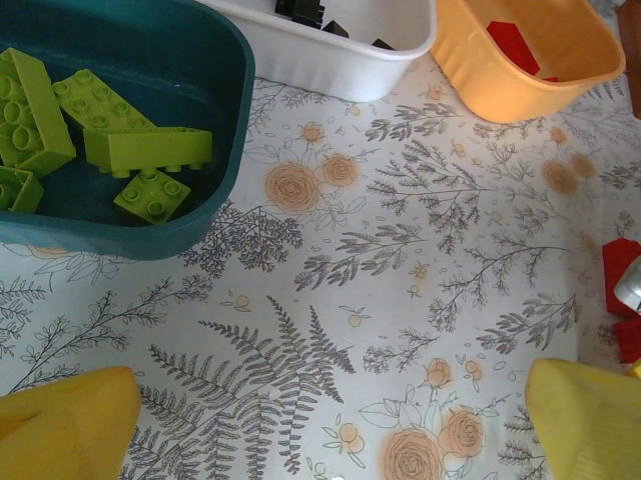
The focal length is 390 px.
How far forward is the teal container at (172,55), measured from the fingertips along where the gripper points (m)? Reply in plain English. The approach depth from the fingertips to the teal container at (172,55) is about 0.225 meters.
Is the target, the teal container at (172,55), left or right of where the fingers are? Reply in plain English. The teal container at (172,55) lies to the gripper's left.
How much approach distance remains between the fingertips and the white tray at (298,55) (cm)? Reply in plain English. The gripper's remaining advance to be level with the white tray at (298,55) is 24.1 centimeters.
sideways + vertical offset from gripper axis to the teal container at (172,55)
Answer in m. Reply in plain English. In the gripper's own frame, pointing the fingers straight at the teal container at (172,55) calls for a shift of 0.106 meters left and 0.070 meters up.
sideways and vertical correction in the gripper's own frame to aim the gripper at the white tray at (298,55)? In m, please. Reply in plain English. To line the gripper up with the white tray at (298,55) in its own frame, it should move 0.021 meters left and 0.070 meters up.
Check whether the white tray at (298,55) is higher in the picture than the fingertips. Yes.
